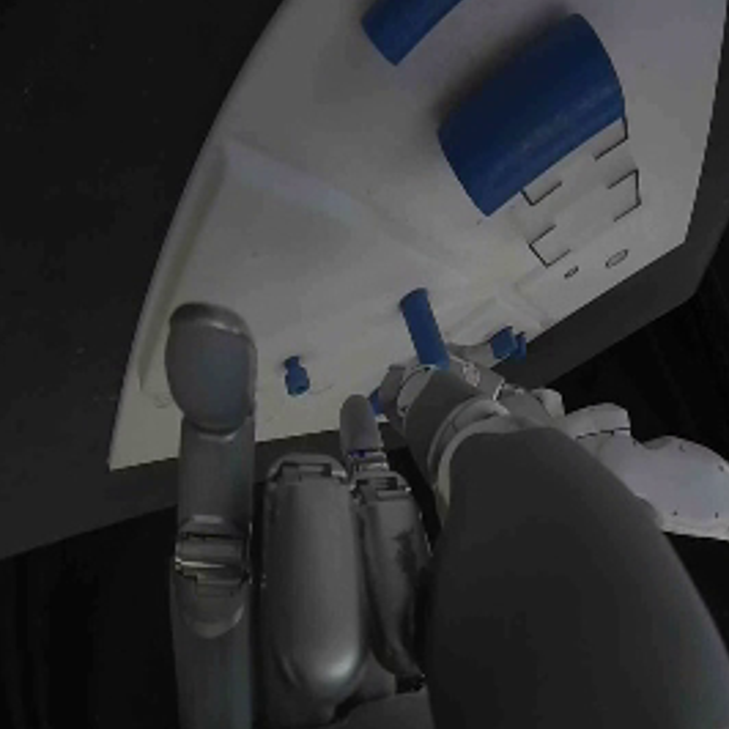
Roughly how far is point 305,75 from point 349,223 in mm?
51

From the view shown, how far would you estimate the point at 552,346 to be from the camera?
0.46 metres

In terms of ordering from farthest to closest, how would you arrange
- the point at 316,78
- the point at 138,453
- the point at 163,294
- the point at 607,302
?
the point at 607,302 > the point at 138,453 > the point at 163,294 > the point at 316,78

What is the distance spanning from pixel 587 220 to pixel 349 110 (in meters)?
0.14

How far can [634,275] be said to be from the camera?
0.34 metres

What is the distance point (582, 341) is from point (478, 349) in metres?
0.30

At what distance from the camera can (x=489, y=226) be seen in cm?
19.1

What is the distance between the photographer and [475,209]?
17.6 centimetres

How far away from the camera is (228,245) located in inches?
4.86

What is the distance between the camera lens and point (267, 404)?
0.27 m

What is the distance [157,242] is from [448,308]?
18.2cm

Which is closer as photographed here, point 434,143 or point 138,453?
point 434,143

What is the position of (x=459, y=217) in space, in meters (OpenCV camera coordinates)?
(0.044, -0.059, 0.178)

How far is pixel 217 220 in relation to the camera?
4.48 inches

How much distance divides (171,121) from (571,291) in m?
0.31

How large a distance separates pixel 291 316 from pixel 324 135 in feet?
0.24

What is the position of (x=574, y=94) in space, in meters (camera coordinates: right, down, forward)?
(0.058, -0.070, 0.093)

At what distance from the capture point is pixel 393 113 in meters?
0.12

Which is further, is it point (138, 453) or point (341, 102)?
point (138, 453)

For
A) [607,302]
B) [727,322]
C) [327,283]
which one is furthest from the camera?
[727,322]

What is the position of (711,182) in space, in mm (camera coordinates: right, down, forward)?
(264, -140, 207)

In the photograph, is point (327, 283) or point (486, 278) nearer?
point (327, 283)

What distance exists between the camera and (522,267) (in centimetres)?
24.2
